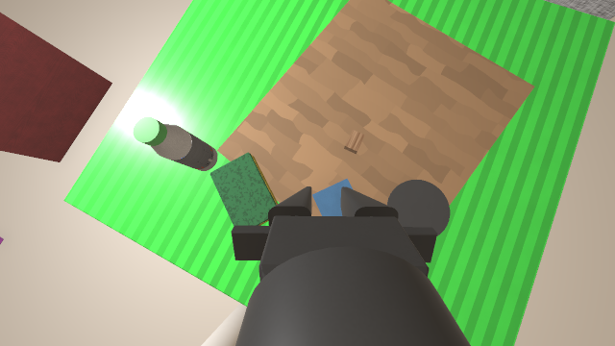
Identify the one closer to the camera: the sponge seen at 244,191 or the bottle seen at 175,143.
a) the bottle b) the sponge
a
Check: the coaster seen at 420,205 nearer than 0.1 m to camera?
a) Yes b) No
b
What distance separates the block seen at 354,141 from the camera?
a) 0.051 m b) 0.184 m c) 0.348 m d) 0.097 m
c
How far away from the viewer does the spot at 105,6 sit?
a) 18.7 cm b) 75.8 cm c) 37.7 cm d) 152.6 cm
d
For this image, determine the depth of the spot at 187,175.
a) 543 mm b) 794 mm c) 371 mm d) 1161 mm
c
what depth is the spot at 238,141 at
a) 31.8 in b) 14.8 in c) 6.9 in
b
